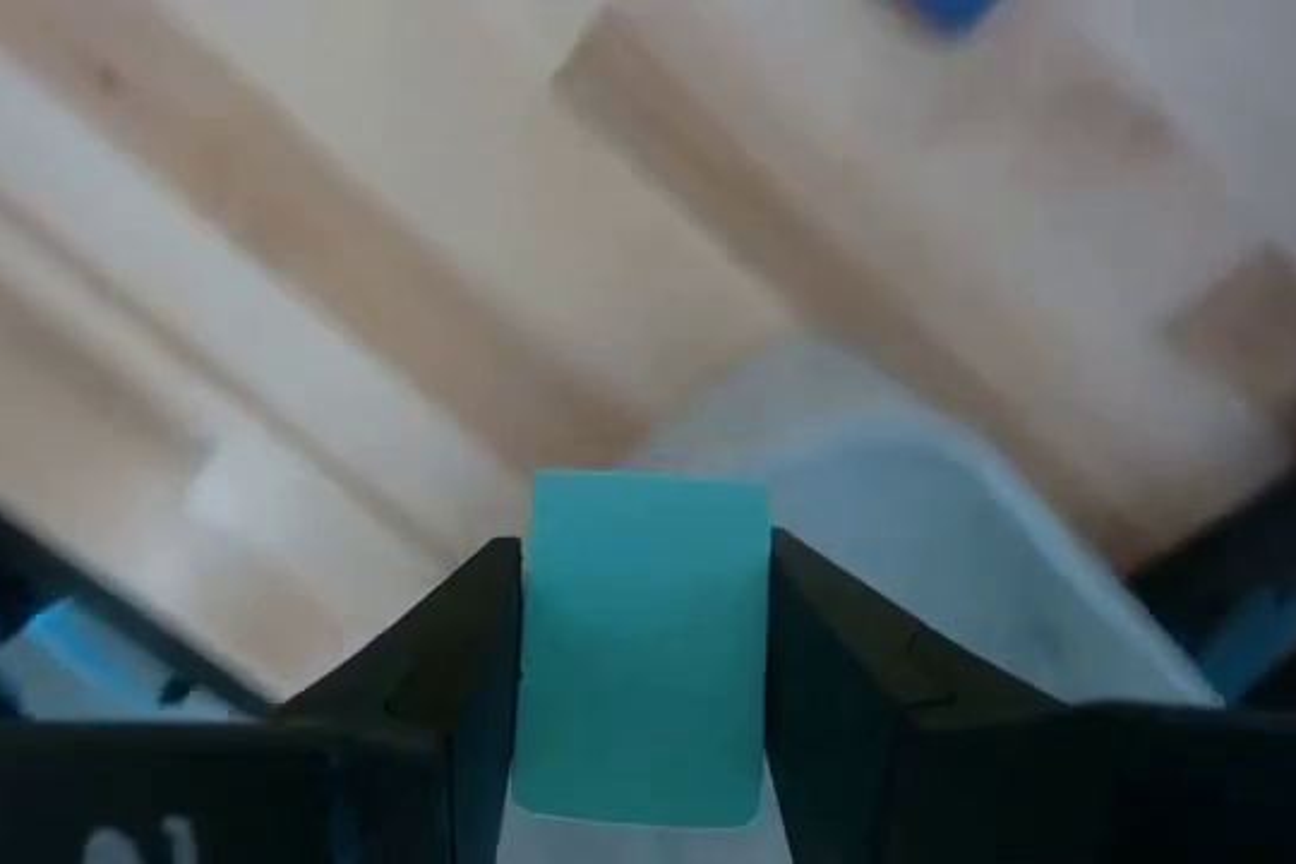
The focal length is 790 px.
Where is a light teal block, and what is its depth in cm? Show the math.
Pixel: (644, 646)
Edges: (525, 644), (765, 655)
Span in the image = sqrt((765 - 525)^2 + (655 - 644)^2) = 240 px
Actual span: about 2.8 cm
Depth = focal length * actual span / span in the image = 790 * 2.8 / 240 = 9.2 cm
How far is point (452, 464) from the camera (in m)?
0.245
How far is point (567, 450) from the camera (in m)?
0.237
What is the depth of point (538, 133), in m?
0.199
